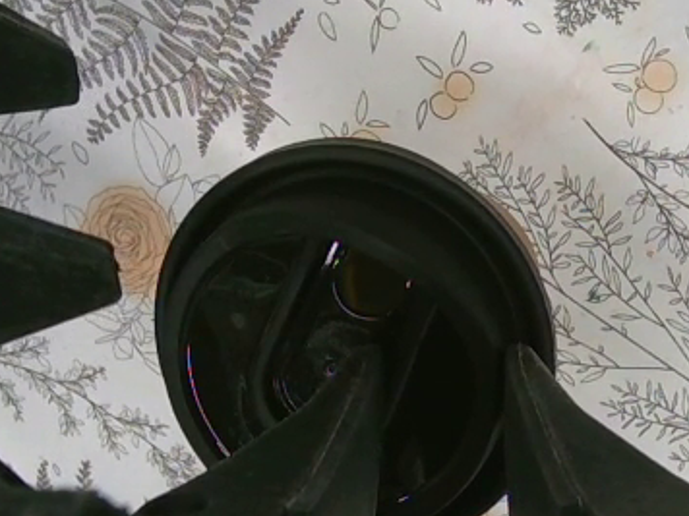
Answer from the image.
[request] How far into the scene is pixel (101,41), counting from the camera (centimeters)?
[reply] 28 cm
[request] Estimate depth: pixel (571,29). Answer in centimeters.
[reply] 22 cm
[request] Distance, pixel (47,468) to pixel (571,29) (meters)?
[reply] 0.26 m
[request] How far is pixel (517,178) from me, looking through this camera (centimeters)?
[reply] 24 cm
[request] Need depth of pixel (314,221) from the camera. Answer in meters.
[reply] 0.14 m
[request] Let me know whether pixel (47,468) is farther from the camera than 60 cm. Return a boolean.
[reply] false
